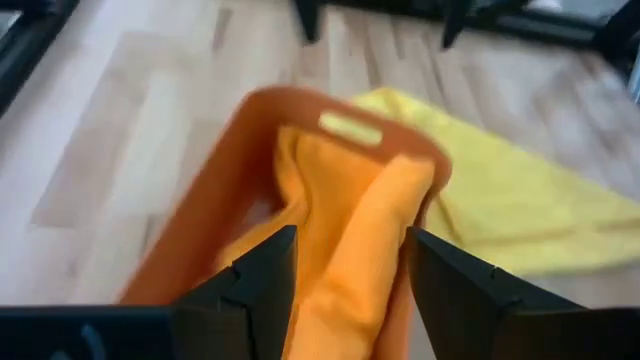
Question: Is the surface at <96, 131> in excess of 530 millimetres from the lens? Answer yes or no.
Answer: No.

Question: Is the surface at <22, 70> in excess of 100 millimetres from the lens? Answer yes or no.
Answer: Yes.

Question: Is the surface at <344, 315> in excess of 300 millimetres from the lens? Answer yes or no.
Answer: No.

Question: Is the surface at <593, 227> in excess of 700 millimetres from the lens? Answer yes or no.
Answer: No.

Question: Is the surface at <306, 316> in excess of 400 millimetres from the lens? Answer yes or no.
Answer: No.

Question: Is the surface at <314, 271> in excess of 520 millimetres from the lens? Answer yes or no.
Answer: No.

